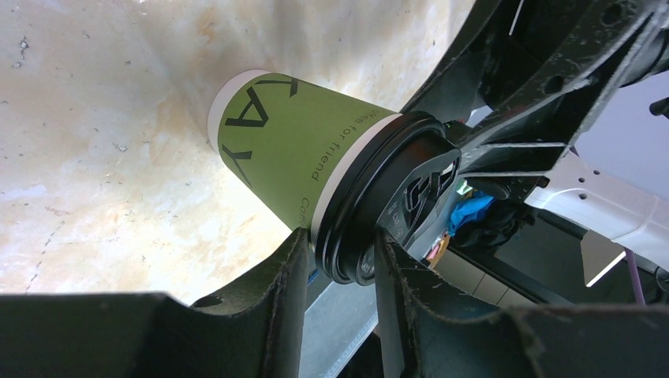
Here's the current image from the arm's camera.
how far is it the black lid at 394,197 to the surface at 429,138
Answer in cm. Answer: I get 3.1 cm.
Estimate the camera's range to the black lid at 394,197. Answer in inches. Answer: Approximately 5.1 in.
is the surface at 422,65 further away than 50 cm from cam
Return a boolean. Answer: false
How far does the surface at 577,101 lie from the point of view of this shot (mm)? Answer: Estimated at 174 mm.
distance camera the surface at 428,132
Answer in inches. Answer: It's 5.6 in away.
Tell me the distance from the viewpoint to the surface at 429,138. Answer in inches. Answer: I'd estimate 5.5 in.
